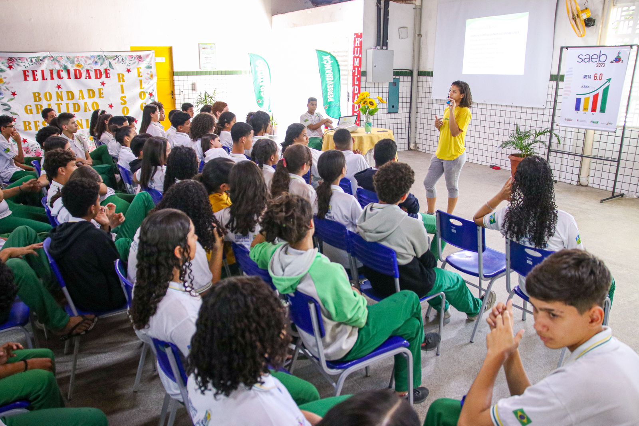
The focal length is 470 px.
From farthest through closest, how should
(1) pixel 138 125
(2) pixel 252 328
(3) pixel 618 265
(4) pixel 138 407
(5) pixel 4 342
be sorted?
1. (1) pixel 138 125
2. (3) pixel 618 265
3. (5) pixel 4 342
4. (4) pixel 138 407
5. (2) pixel 252 328

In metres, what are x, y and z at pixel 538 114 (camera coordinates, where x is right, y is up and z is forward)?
(3.21, 1.45, 6.90)

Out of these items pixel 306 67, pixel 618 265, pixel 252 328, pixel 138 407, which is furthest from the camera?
pixel 306 67

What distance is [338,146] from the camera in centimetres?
477

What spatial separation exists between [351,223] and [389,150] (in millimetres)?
1194

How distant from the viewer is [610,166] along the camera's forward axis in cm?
618

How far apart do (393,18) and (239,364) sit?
26.7 ft

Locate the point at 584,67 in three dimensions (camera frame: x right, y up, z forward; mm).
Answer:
(3287, 1801, 5848)

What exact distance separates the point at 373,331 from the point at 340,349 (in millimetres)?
183

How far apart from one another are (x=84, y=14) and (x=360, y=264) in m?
6.82

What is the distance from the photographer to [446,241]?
3.18 m

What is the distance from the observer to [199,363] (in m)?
1.20

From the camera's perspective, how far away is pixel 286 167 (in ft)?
11.6

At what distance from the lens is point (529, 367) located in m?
2.69

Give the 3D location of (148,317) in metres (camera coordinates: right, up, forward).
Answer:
(-0.61, -0.37, 1.69)

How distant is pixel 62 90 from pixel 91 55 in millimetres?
729

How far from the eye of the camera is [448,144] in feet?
16.4

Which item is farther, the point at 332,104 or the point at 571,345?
the point at 332,104

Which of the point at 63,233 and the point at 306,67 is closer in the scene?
the point at 63,233

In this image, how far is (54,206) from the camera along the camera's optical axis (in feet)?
10.9

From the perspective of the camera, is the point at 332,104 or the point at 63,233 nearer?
the point at 63,233

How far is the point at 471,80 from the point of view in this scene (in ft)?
25.3

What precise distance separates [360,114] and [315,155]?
3353 mm
